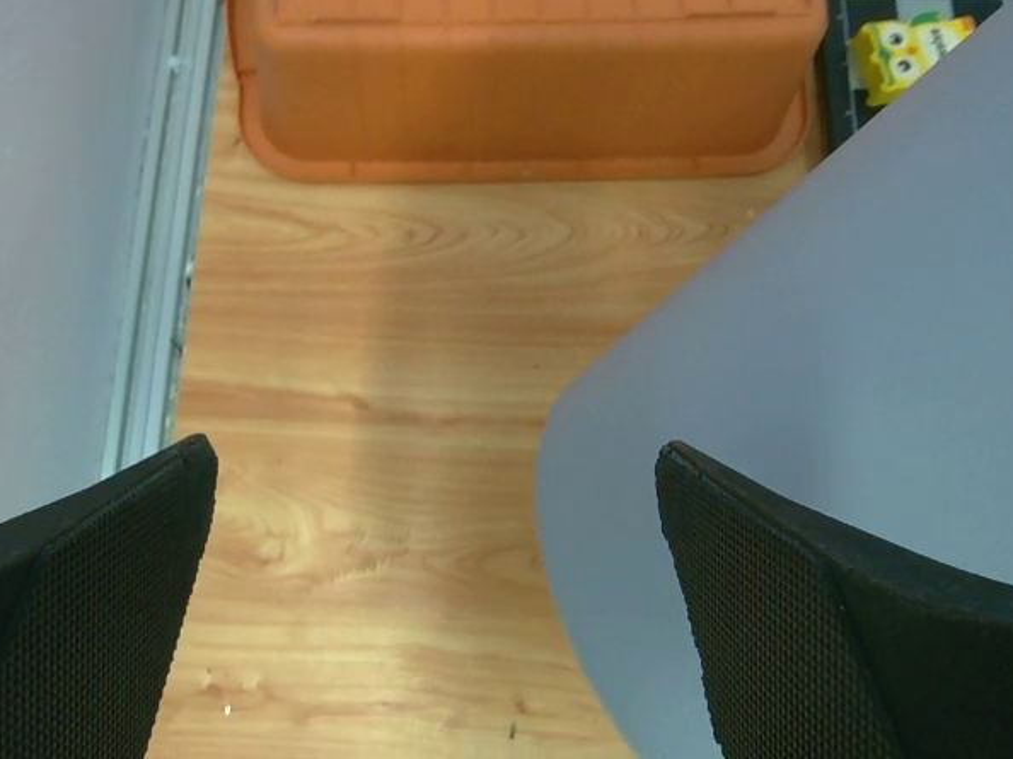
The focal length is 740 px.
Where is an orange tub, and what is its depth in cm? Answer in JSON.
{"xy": [451, 60], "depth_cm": 40.6}
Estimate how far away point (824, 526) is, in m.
0.097
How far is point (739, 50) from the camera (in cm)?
39.9
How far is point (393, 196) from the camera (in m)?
0.485
